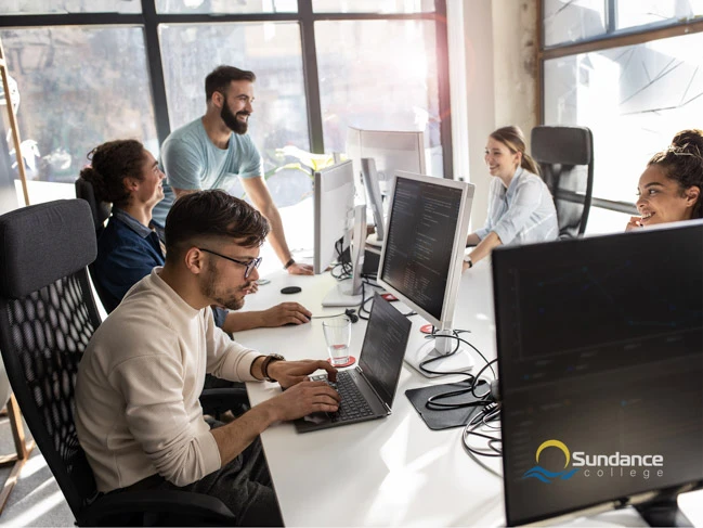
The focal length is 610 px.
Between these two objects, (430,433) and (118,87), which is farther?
(118,87)

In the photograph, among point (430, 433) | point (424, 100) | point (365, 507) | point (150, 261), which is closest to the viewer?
point (365, 507)

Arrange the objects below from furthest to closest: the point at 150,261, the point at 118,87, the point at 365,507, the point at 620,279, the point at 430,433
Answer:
1. the point at 118,87
2. the point at 150,261
3. the point at 430,433
4. the point at 365,507
5. the point at 620,279

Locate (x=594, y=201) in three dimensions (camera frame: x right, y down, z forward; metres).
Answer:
(1.47, -0.38, 3.68)

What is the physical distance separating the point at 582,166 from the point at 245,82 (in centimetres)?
173

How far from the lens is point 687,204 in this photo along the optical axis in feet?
5.77

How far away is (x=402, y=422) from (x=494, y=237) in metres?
1.66

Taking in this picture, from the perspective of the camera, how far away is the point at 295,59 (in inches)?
163

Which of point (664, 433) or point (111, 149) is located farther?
point (111, 149)

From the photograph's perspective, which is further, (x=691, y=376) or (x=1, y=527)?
(x=1, y=527)

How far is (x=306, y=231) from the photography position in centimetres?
441

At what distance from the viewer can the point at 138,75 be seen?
12.5 feet

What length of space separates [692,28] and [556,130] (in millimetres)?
721

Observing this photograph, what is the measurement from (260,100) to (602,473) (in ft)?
12.1

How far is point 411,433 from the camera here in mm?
1308

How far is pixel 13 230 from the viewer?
123 centimetres

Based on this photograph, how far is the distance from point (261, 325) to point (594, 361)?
1431 millimetres

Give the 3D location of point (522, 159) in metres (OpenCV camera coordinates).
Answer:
(0.87, -0.53, 3.07)

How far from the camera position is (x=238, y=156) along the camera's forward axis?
3221 mm

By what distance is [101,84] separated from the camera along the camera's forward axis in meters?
3.74

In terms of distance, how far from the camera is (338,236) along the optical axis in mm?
2426

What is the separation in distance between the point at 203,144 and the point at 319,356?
1.65 m

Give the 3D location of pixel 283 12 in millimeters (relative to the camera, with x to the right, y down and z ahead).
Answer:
(-449, -1652, 3988)
